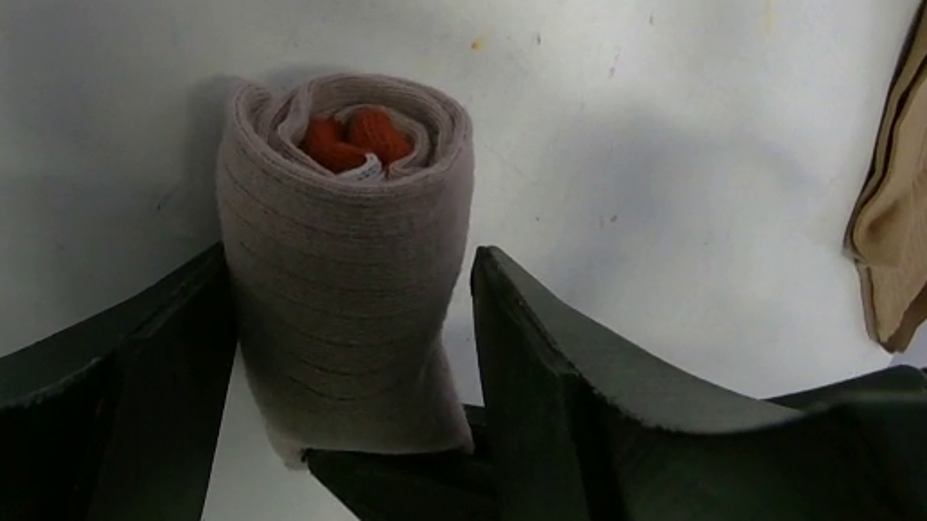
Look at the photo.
Q1. Which way should I jog the tool to line it up with the tan-brown ribbed sock at pixel [893, 232], left or right? Tell me briefly.
A1. Right.

Q2. If we only count the gripper's forward direction, how far is the tan-brown ribbed sock at pixel [893, 232] from the fingertips? Tell me briefly.
A2. I'd say 145 millimeters.

